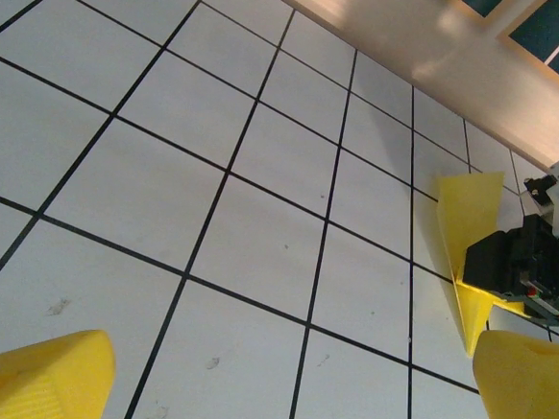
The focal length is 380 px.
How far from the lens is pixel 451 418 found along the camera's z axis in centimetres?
30.5

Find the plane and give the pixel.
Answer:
(467, 238)

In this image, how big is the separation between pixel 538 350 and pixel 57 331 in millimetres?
230

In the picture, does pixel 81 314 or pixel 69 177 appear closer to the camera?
pixel 81 314

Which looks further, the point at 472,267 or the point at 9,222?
the point at 472,267

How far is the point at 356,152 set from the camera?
41.4 centimetres

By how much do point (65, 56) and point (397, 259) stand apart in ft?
1.105

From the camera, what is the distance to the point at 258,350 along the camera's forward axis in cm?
26.1

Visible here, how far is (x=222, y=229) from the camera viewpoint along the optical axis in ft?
0.963

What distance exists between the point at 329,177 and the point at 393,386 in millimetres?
193

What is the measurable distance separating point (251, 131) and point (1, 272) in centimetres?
22.1

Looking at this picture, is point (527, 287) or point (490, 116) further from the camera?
point (490, 116)

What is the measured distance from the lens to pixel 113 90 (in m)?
0.310

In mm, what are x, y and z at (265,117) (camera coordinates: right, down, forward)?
(-14, -91, 376)

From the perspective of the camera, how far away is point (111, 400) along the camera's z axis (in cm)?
21.0

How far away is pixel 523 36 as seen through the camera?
19.40 inches

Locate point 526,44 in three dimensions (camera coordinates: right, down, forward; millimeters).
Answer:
(332, -222, 499)

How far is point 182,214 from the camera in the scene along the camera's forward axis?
0.285 metres
